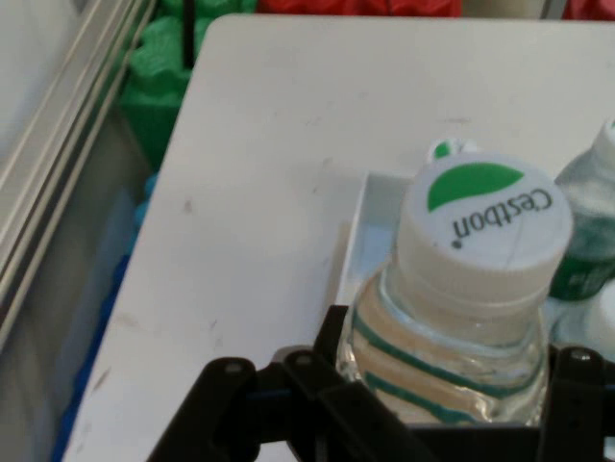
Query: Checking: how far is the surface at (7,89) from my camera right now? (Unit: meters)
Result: 0.622 meters.
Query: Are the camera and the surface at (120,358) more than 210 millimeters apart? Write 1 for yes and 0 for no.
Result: 1
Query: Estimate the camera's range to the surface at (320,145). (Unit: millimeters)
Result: 613 millimeters.
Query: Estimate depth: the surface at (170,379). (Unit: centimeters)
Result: 46.9 centimeters.
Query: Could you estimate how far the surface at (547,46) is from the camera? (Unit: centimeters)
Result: 68.5 centimeters.
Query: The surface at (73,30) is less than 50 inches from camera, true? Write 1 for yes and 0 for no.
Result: 1
